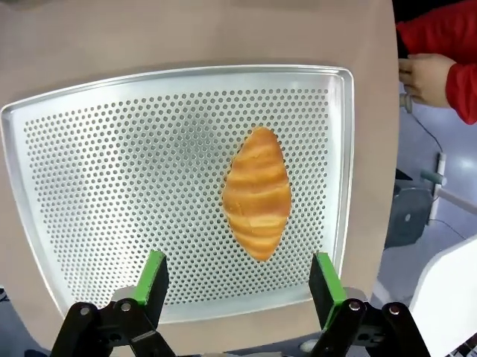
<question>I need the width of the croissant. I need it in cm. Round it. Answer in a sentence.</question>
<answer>The real width of the croissant is roughly 7 cm.</answer>
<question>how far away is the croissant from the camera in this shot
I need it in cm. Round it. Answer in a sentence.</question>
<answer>The croissant appears at a camera distance of 25 cm.</answer>
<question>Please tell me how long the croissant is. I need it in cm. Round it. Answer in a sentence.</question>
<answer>The actual length of the croissant is close to 12 cm.</answer>
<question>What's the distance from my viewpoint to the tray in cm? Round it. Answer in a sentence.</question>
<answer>Along the camera's viewing axis, the tray is 27 cm out.</answer>
